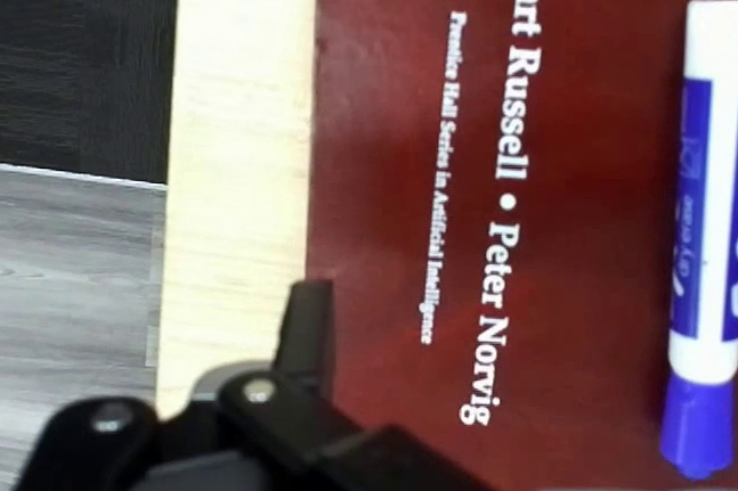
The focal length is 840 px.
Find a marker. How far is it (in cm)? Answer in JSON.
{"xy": [727, 23], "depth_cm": 18.9}
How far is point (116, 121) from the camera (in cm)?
114.0
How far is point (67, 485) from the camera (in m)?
0.09
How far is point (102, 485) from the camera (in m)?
0.09
